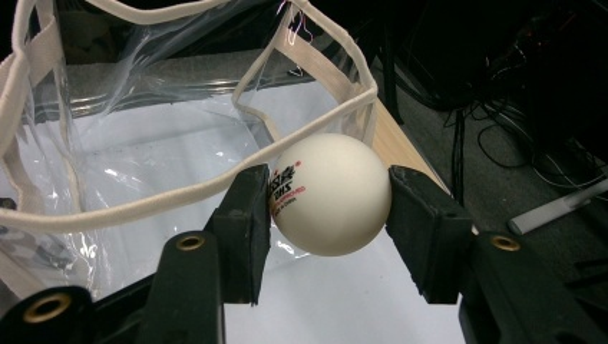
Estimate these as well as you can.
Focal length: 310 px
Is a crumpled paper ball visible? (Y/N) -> N
Tell me the distance from the viewpoint to the spot at pixel (528, 207). -> 1.33 m
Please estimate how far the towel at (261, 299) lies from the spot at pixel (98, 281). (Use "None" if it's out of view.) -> None
Point to the white ping-pong ball, then give the depth in m. (Use "None" if it's out of view.) -> (330, 194), 0.08 m
